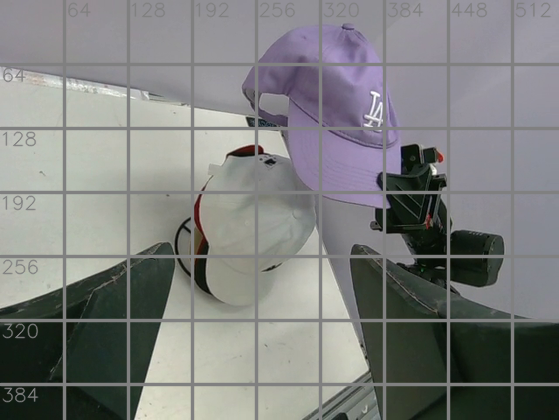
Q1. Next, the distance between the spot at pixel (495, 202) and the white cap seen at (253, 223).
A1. Around 48.8 centimetres

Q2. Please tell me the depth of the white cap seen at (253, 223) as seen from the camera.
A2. Around 47.0 centimetres

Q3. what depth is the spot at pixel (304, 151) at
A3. Around 38.7 centimetres

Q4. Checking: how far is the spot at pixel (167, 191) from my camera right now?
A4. Around 66.6 centimetres

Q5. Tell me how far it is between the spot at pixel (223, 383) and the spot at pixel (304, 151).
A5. Around 43.1 centimetres

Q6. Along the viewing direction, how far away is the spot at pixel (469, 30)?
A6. Around 65.9 centimetres

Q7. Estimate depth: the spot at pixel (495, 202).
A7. Around 64.9 centimetres

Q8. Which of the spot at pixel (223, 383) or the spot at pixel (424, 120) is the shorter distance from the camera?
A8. The spot at pixel (223, 383)

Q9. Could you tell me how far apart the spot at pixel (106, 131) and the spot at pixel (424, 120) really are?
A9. Around 64.8 centimetres

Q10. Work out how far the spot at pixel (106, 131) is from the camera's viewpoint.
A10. Around 63.6 centimetres

